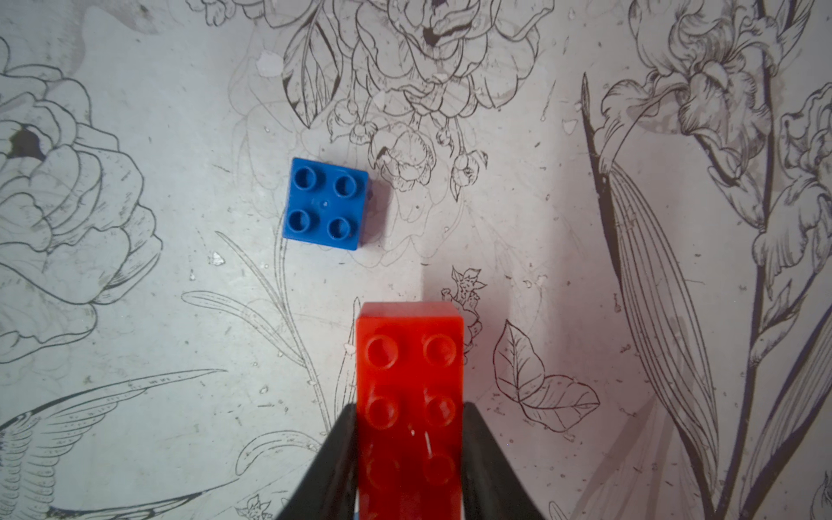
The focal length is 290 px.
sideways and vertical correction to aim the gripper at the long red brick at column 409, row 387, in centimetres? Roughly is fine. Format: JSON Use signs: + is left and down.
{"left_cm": 0, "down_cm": -2}
